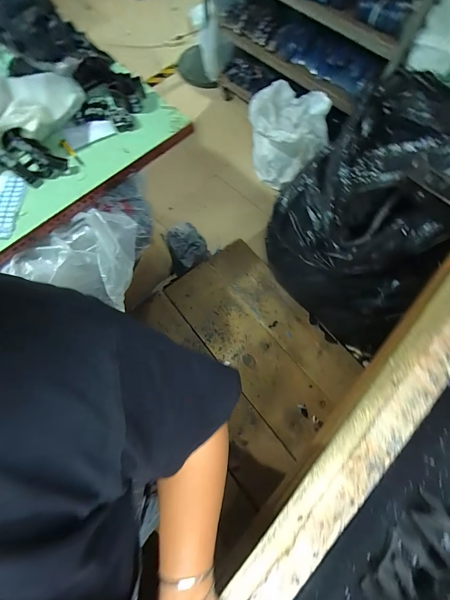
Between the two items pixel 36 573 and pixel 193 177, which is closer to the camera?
pixel 36 573

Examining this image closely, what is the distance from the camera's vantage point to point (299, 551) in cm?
39.2

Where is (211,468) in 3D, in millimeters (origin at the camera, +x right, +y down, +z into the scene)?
(-15, 199, 341)

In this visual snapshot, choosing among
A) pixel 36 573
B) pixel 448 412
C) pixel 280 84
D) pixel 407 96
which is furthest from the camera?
pixel 280 84

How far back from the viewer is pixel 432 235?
2.375ft

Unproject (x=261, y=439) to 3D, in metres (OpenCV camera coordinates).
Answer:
(0.160, 0.603, 1.251)

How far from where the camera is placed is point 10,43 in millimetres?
880

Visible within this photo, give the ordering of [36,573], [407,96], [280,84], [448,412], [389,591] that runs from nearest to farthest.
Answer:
[36,573], [389,591], [448,412], [407,96], [280,84]

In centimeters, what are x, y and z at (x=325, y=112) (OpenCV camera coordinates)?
(44.7, -83.4, 128.6)

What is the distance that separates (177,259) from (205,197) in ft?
1.466

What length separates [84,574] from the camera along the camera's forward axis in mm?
162

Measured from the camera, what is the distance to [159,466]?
0.809 ft

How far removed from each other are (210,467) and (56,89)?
1105 mm

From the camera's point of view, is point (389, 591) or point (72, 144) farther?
point (72, 144)

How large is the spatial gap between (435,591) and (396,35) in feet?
5.573

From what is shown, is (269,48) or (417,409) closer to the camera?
(417,409)

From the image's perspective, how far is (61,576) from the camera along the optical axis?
0.147m

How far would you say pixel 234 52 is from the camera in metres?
1.617

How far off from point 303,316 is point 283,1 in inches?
52.11

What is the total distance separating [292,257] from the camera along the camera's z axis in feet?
3.844

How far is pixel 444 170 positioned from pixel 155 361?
32.42 inches

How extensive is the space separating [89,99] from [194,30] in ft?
4.004

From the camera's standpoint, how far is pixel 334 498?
41.4 cm
